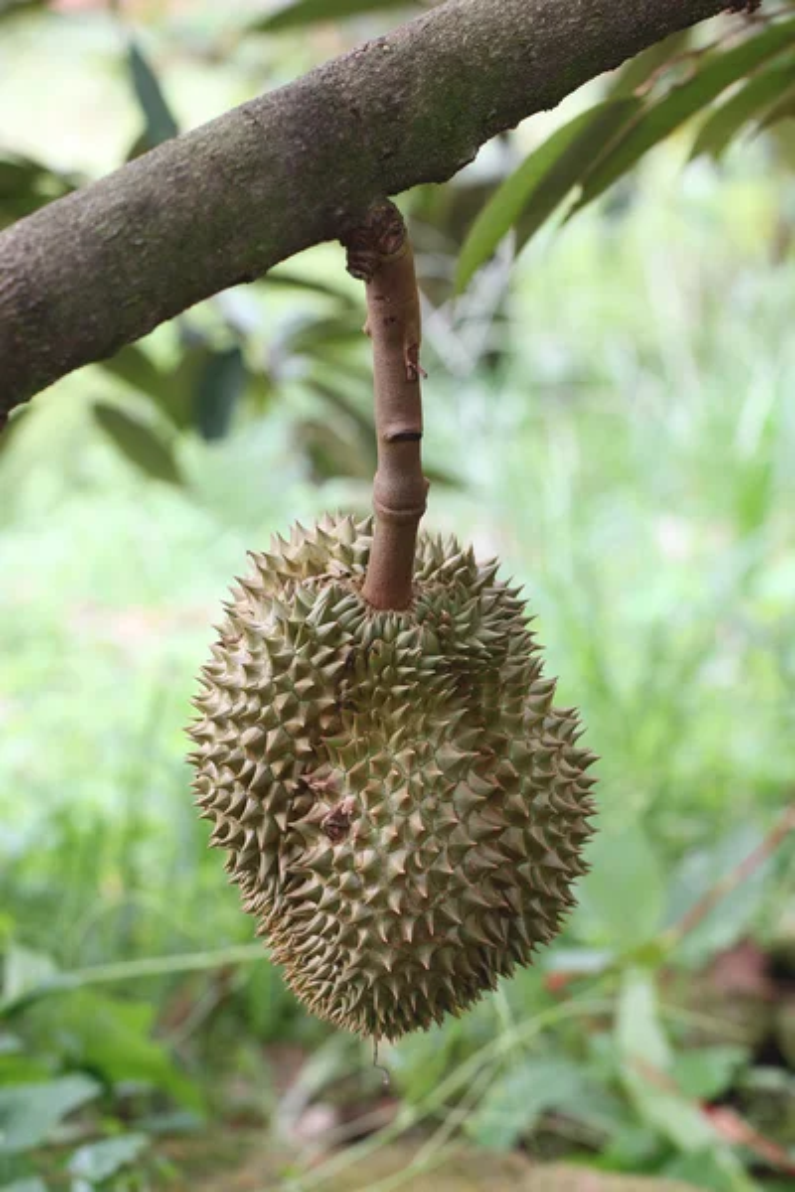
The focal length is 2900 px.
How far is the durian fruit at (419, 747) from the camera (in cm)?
114.0
